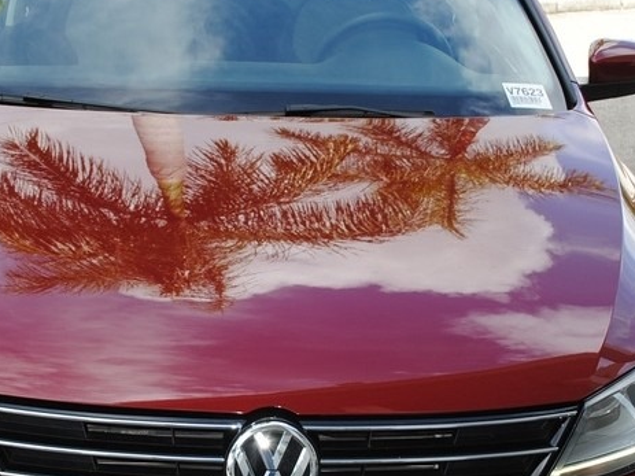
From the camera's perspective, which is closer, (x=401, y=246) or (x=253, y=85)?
(x=401, y=246)

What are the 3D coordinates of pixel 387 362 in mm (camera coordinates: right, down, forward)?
(120, 215, 2388)

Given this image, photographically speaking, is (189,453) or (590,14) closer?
(189,453)

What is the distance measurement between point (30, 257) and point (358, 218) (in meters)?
0.68

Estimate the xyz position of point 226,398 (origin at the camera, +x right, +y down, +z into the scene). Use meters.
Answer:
(-0.15, 0.27, 2.30)

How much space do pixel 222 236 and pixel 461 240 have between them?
1.59 ft

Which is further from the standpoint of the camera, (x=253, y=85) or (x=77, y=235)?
(x=253, y=85)

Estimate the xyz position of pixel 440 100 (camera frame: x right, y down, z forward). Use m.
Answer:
(0.31, -0.35, 3.57)

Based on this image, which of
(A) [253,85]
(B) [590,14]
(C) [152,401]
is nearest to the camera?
(C) [152,401]

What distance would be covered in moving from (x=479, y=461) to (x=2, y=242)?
101cm

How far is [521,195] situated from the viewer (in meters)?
3.06

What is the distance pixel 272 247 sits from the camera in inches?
106

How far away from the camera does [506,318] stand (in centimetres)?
255

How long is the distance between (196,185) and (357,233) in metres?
0.38

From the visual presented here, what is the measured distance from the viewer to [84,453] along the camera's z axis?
7.52 feet

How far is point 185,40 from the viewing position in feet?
12.0

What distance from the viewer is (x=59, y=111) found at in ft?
11.0

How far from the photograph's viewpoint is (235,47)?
12.0 feet

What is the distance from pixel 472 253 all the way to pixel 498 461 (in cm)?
52

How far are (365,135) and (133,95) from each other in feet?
1.96

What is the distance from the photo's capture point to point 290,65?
3639mm

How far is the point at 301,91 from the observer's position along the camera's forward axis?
139 inches

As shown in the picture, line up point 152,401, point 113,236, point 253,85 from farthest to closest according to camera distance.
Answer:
point 253,85 → point 113,236 → point 152,401
